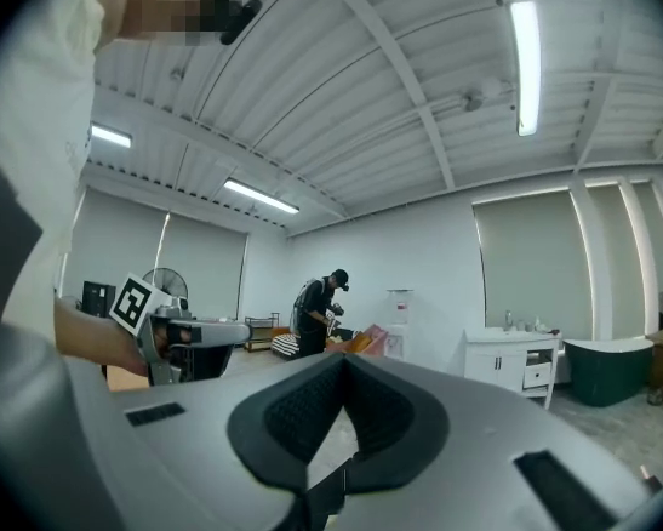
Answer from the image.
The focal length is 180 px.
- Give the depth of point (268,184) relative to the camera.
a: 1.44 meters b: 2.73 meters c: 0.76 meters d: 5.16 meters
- b: 2.73 meters
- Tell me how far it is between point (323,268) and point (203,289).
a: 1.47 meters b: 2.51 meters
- b: 2.51 meters
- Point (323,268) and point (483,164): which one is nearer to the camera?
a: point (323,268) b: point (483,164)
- b: point (483,164)
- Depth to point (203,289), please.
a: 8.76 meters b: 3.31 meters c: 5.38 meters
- b: 3.31 meters
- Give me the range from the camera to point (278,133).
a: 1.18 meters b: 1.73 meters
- b: 1.73 meters
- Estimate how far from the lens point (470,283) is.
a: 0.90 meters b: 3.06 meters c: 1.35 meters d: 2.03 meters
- d: 2.03 meters
